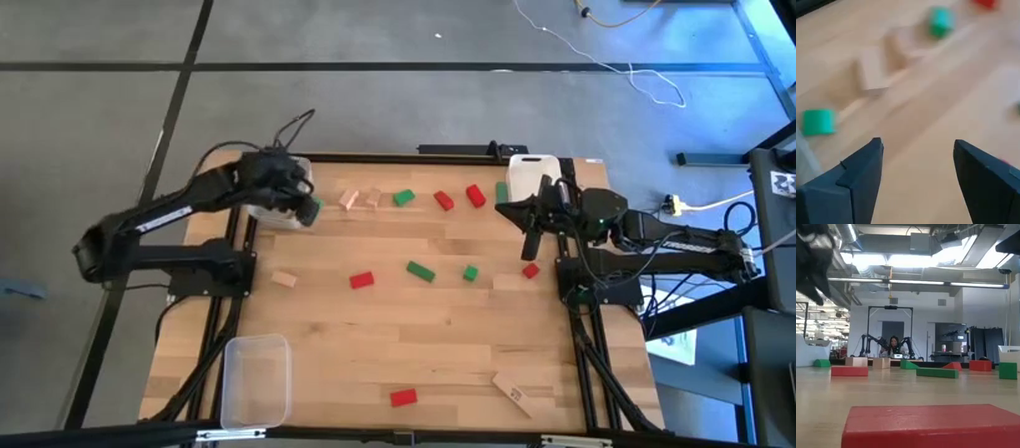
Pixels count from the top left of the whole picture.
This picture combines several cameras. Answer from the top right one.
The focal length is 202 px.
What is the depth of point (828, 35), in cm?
29.6
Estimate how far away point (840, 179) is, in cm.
6.3
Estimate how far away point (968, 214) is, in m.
0.279
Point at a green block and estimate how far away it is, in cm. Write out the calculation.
Location: (818, 122)
Edges: (817, 110), (818, 135)
Apparent size = sqrt((818 - 817)^2 + (135 - 110)^2) = 25 px
Actual size: about 3.1 cm
Distance from the camera = focal length * actual size / apparent size = 202 * 3.1 / 25 = 25.0 cm
